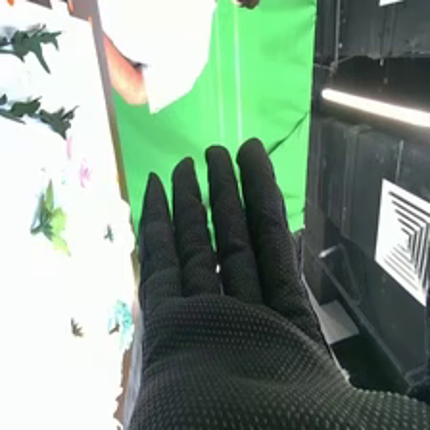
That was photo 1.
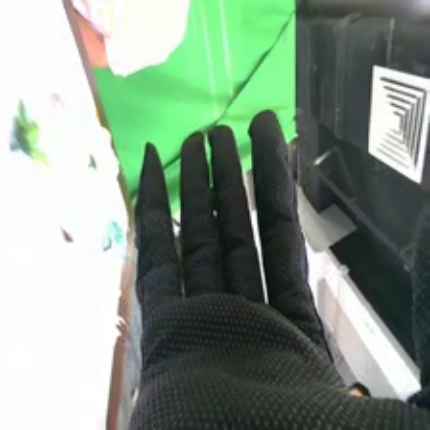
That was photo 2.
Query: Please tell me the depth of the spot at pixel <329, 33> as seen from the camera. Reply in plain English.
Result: Around 224 cm.
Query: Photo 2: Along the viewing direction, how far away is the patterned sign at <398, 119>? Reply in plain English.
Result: Roughly 177 cm from the viewpoint.
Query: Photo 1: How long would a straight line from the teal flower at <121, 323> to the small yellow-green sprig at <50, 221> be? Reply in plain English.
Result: Looks like 16 cm.
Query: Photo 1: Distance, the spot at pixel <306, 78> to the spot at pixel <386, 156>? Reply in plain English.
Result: It comes to 110 cm.
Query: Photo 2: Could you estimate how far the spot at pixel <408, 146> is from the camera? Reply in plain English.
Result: Its depth is about 175 cm.
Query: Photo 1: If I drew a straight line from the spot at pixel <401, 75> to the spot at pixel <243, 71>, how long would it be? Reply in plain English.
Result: The distance is about 150 cm.
